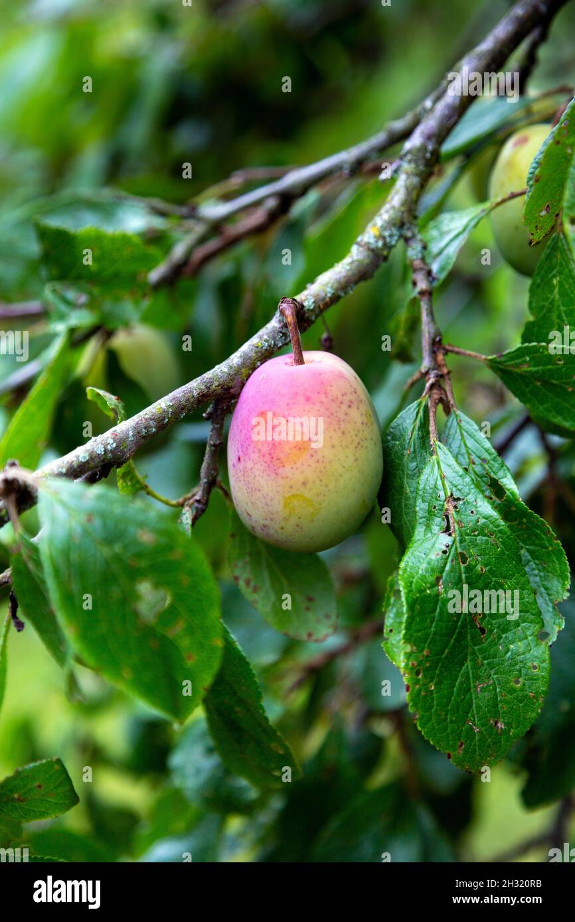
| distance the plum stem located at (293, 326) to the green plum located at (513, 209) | 9 cm |
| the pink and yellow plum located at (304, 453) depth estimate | 28 cm |
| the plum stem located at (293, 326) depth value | 28 cm |
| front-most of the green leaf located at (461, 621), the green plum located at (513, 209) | the green leaf |
